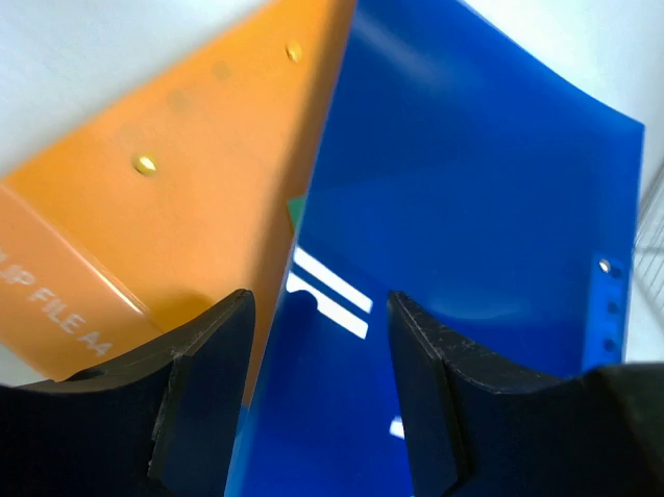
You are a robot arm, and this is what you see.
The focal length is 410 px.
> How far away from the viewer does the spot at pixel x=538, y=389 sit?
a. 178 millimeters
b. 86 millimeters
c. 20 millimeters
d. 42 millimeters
d.
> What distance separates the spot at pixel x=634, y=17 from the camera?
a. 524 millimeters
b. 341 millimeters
b.
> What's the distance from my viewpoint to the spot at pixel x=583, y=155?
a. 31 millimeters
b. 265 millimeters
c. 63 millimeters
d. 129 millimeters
b.
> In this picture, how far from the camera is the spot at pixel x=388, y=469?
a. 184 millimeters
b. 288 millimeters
a.
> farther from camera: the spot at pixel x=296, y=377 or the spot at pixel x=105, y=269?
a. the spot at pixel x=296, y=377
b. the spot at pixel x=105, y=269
a.
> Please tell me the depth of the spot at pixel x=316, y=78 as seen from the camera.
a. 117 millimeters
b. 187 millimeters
b.
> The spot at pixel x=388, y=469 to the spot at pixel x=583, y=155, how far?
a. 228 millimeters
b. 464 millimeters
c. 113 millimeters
a.
